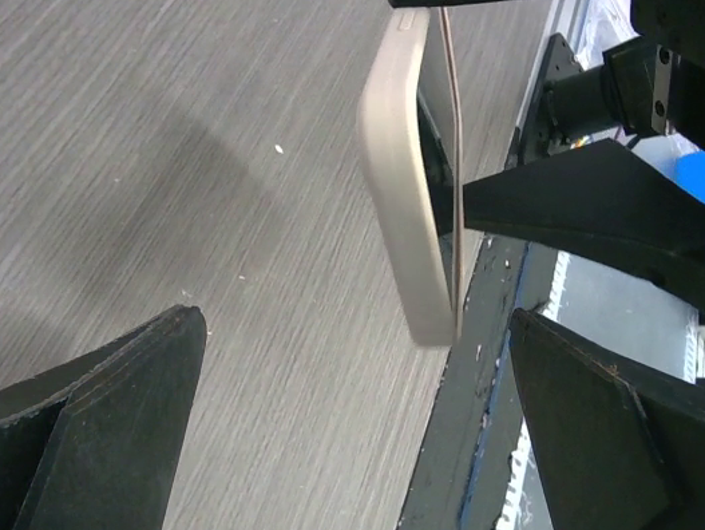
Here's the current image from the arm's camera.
Operator: is point (44, 155) further away than 0.3 metres from cam
True or false?
Robot: False.
Operator: is point (632, 115) further away than 0.8 metres from cam
True or false?
Robot: False.
Operator: is point (610, 442) further away than 0.2 metres from cam
True or false?
Robot: False.
Operator: is point (379, 129) further away than 0.066 metres from cam
True or false?
Robot: True.
Operator: is point (83, 150) further away than 0.5 metres from cam
True or false?
Robot: False.
Operator: is point (614, 423) further away than 0.2 metres from cam
True or false?
Robot: False.
